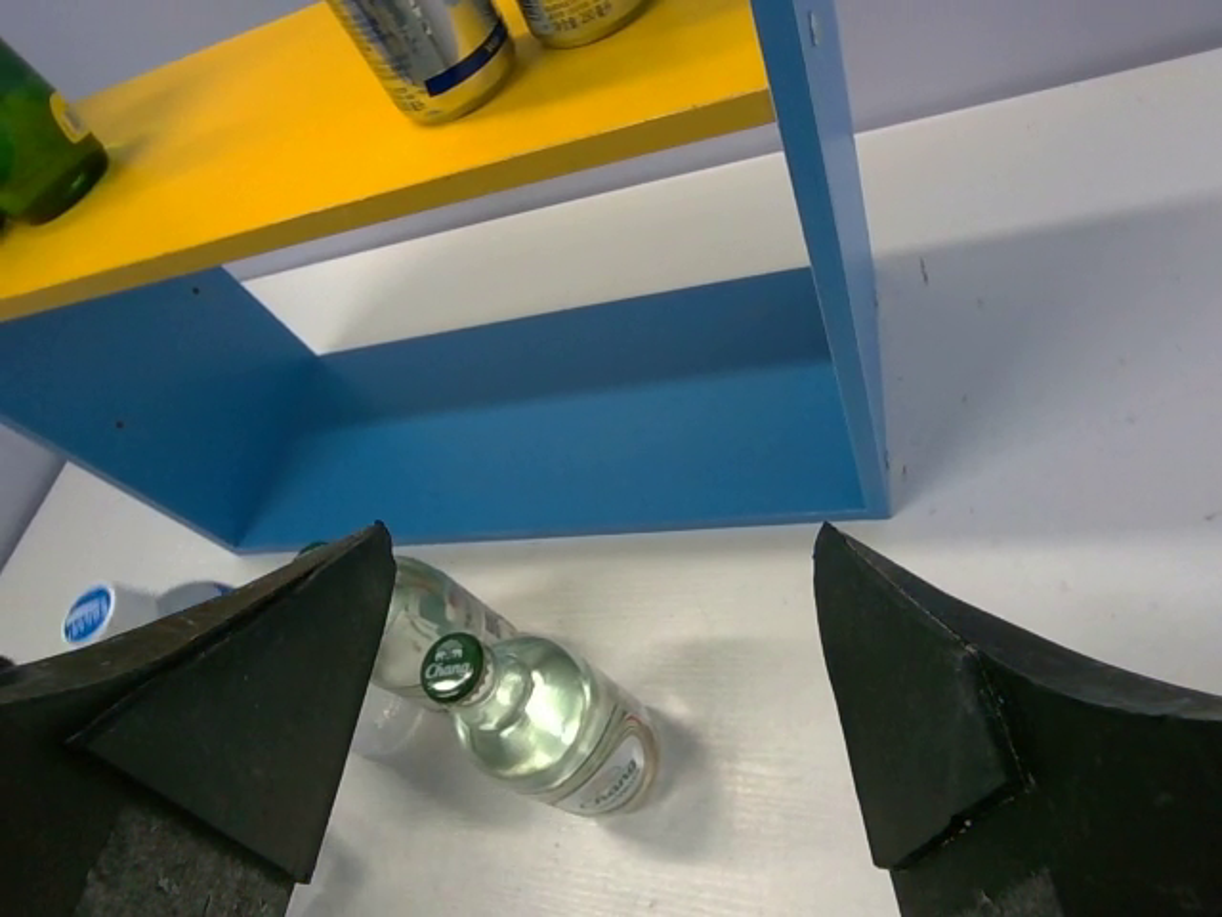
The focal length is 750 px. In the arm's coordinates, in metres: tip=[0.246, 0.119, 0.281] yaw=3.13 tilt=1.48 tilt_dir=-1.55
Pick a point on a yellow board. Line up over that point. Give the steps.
Yellow board: at (260, 144)
Spot straight below the gripper: (834, 792)
Gap right in the image ≈ -0.175 m
Gap up in the image ≈ 0.237 m
Image right, in the arm's axes = (cos(yaw), sin(yaw)) = (cos(3.13), sin(3.13)) = (-1.000, 0.012)
Image up, in the arm's axes = (-sin(yaw), cos(yaw)) = (-0.012, -1.000)
Move = gap right * image right + gap up * image up = -0.175 * (-1.000, 0.012) + 0.237 * (-0.012, -1.000) = (0.172, -0.239) m
New position = tip + move = (0.246, 0.119) + (0.172, -0.239) = (0.418, -0.120) m
Length of the move = sqrt(0.172^2 + (-0.239)^2) = 0.294 m
Lined up to begin with (within 0.02 m)? 0.294 >= 0.02, so no
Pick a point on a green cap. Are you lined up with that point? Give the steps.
Green cap: at (451, 669)
Spot straight below the gripper: (834, 792)
Gap right in the image ≈ -0.108 m
Gap up in the image ≈ 0.022 m
Image right, in the arm's axes = (cos(yaw), sin(yaw)) = (cos(3.13), sin(3.13)) = (-1.000, 0.012)
Image up, in the arm's axes = (-sin(yaw), cos(yaw)) = (-0.012, -1.000)
Move = gap right * image right + gap up * image up = -0.108 * (-1.000, 0.012) + 0.022 * (-0.012, -1.000) = (0.108, -0.023) m
New position = tip + move = (0.246, 0.119) + (0.108, -0.023) = (0.354, 0.096) m
Length of the move = sqrt(0.108^2 + (-0.023)^2) = 0.110 m
Lined up (within 0.02 m)? 0.110 >= 0.02, so no
